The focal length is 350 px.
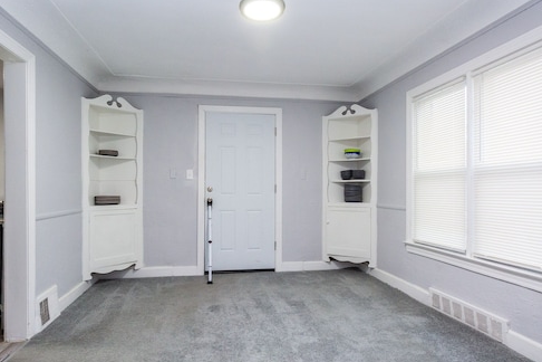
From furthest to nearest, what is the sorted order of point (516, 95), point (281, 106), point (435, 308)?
point (281, 106)
point (435, 308)
point (516, 95)

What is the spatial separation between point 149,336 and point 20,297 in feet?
3.11

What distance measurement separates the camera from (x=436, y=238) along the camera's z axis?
3.13 m

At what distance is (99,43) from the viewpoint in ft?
10.2

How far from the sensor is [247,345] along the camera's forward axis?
2.31m

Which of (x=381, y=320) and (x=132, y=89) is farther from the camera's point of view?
(x=132, y=89)

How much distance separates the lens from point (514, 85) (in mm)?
2403

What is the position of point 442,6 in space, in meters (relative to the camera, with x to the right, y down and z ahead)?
(1.20, -1.22, 2.54)

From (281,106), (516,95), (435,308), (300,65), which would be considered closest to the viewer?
(516,95)

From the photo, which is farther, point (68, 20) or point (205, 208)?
point (205, 208)

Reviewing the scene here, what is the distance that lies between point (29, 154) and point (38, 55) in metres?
0.79

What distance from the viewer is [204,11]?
258cm

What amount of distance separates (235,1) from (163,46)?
1009mm

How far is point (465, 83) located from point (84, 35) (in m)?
3.12

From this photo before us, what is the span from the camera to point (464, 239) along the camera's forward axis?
9.24 ft

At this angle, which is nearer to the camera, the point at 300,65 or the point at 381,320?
the point at 381,320

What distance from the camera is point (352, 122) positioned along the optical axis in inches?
179

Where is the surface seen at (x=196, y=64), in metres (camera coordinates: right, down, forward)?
(-0.75, -1.17, 3.60)

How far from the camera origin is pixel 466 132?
2803 mm

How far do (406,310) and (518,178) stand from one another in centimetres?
138

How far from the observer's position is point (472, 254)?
270 cm

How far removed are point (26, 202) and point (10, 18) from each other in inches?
48.3

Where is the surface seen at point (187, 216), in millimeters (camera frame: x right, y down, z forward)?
(-1010, 430, 4231)
